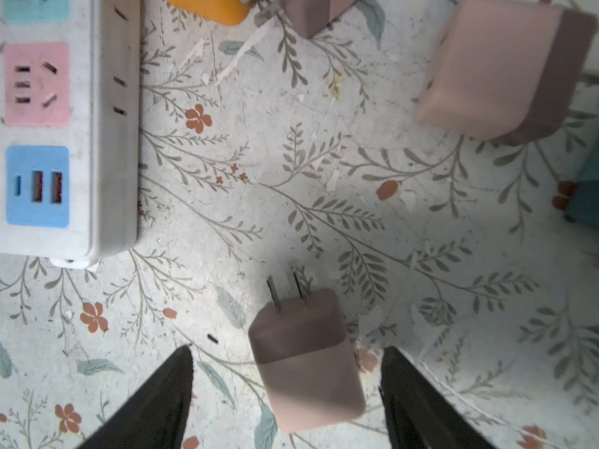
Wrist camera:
If you compare the pink plug and the white power strip, the one nearest the gripper jaws is the pink plug.
